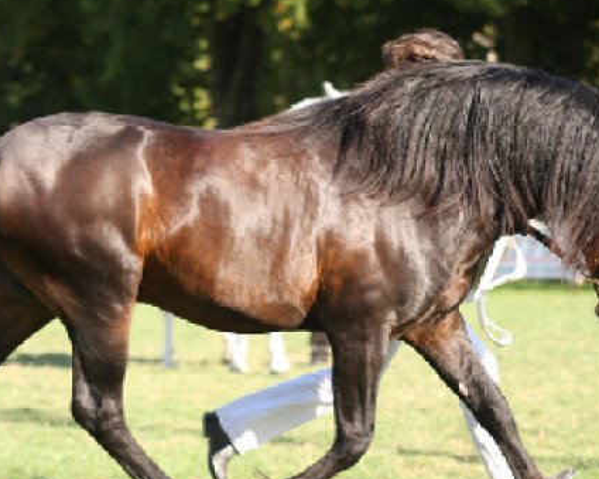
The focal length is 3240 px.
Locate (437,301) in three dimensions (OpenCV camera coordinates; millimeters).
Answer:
(563, 254, 13267)

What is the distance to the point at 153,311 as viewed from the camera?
142 ft

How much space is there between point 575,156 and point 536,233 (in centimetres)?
84

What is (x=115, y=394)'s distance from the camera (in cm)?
1356

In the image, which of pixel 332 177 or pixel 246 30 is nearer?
pixel 332 177

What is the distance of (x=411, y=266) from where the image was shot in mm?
12992

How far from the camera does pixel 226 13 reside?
174 feet

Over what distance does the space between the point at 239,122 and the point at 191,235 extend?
1899 inches

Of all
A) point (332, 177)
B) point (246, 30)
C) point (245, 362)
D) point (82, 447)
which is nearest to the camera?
point (332, 177)

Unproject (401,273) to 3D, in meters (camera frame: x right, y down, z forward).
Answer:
(0.41, 0.14, 12.98)

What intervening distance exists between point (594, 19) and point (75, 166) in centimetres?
5125

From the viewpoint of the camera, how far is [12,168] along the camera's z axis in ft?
43.7

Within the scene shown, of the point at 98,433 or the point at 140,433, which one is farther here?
the point at 140,433

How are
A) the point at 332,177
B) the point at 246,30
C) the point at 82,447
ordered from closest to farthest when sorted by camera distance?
the point at 332,177 < the point at 82,447 < the point at 246,30

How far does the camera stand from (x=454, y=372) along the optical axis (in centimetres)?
1400

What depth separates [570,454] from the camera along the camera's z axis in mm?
18553

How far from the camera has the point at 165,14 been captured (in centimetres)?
6195

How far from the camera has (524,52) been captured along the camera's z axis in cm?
6352

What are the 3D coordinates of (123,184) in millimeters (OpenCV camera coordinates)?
(-712, -223, 13116)

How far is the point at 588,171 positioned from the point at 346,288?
108 cm

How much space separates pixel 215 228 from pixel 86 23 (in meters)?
52.5

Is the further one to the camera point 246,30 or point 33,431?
point 246,30

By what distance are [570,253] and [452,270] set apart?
1.57 feet
